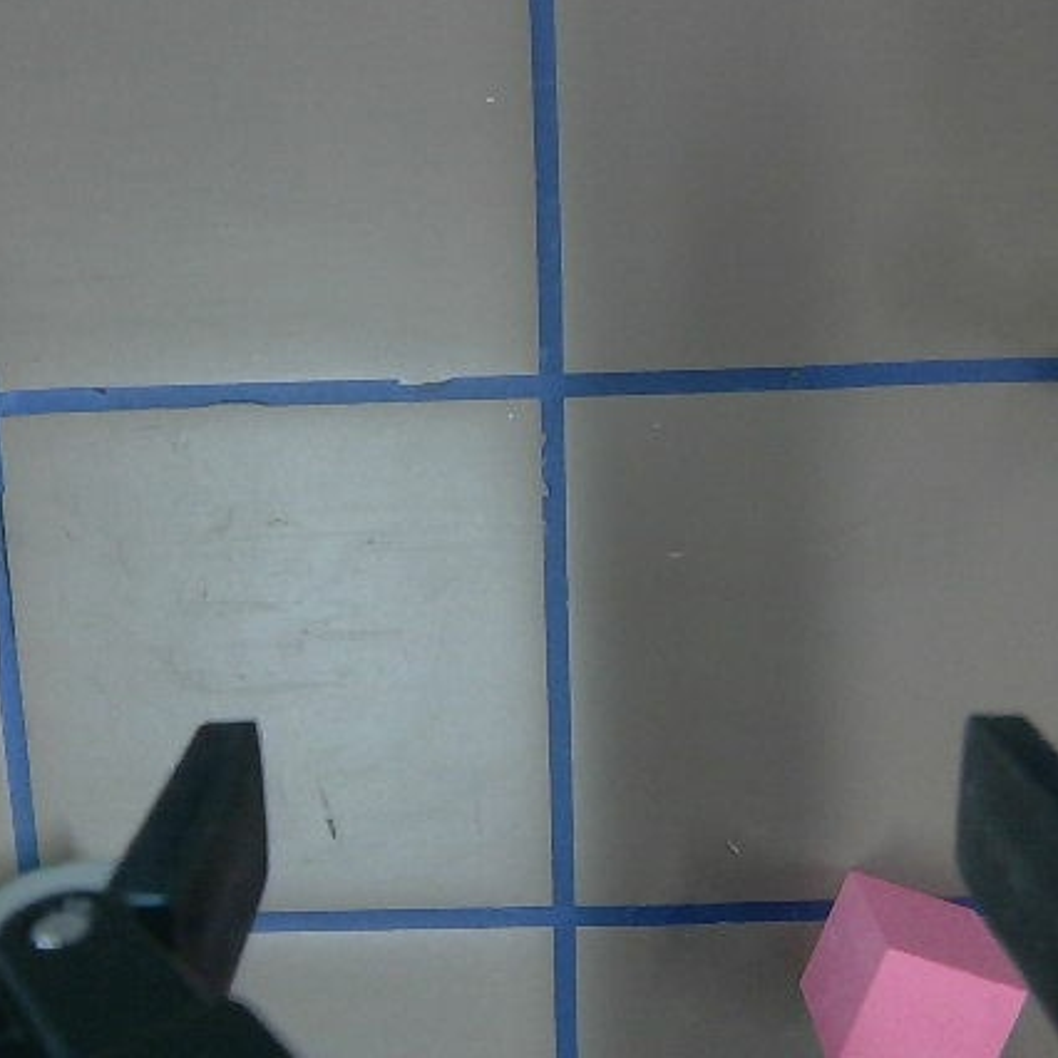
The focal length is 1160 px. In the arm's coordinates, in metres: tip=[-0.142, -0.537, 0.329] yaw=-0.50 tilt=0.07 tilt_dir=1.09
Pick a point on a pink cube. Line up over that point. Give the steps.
Pink cube: pixel (912, 977)
Spot straight below the gripper: (573, 445)
Gap right in the picture ≈ 0.131 m
Gap up in the picture ≈ -0.206 m
Picture right, in the arm's axes = (cos(yaw), sin(yaw)) = (cos(-0.50), sin(-0.50)) = (0.878, -0.479)
Picture up, in the arm's axes = (-sin(yaw), cos(yaw)) = (0.479, 0.878)
Move = gap right · picture right + gap up · picture up = 0.131 · (0.878, -0.479) + (-0.206) · (0.479, 0.878) = (0.016, -0.244) m
Goal = tip + move = (-0.142, -0.537) + (0.016, -0.244) = (-0.126, -0.781) m
Distance to move = √(0.016² + (-0.244)²) = 0.245 m
Already lined up (within 0.02 m)? 0.245 ≥ 0.02, so no
